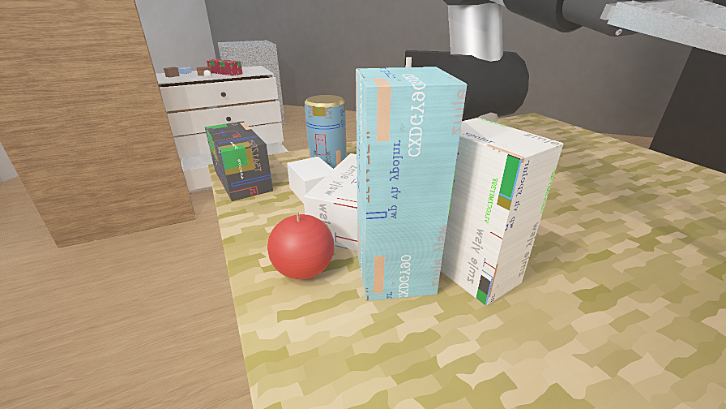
Q1. what's the real distance the box located at <496, 206> to the can located at <326, 128>
a. 15.8 centimetres
b. 7.4 centimetres
c. 33.6 centimetres
d. 3.5 centimetres
A1. c

Q2. Estimate depth: the box located at <496, 206>.
a. 120.2 centimetres
b. 60.2 centimetres
c. 30.2 centimetres
A2. c

Q3. If you stretched a string from point <381, 375> straight to point <458, 204>, how long would it be?
a. 39.2 centimetres
b. 16.7 centimetres
c. 25.6 centimetres
A3. b

Q4. In three-dimensional space, how far apart are point <440, 82> and point <458, 193>?
a. 5.5 centimetres
b. 2.6 centimetres
c. 11.5 centimetres
d. 1.2 centimetres
A4. c

Q5. Estimate the camera's range to the can located at <326, 128>.
a. 30.4 centimetres
b. 104.2 centimetres
c. 16.4 centimetres
d. 56.3 centimetres
A5. d

Q6. Camera distance of point <593, 194>?
a. 54.7 centimetres
b. 163.4 centimetres
c. 94.5 centimetres
A6. a

Q7. Pick the farther one: point <463, 129> or point <440, 82>.
a. point <440, 82>
b. point <463, 129>
A7. b

